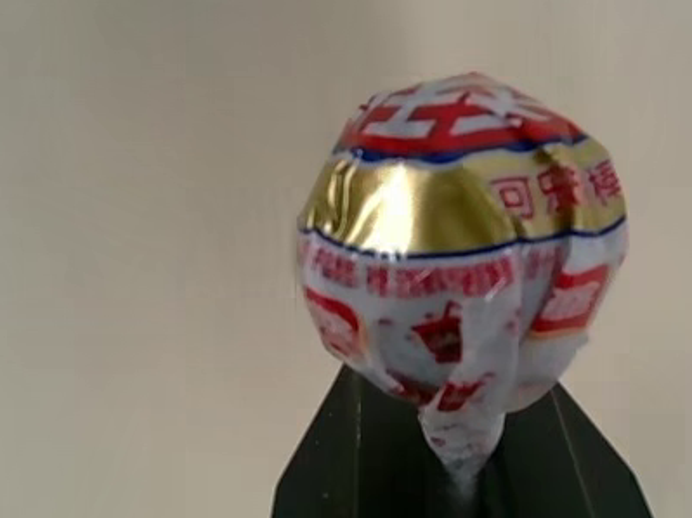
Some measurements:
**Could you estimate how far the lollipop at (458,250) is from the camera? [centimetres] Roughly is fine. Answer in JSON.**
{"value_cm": 6}

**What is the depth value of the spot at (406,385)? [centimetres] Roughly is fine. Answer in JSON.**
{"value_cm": 6}

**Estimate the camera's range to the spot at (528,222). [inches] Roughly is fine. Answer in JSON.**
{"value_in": 2}

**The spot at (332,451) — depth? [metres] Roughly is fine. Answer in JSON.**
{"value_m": 0.07}

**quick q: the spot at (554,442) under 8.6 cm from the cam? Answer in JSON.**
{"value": true}

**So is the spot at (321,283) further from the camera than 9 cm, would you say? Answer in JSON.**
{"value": false}

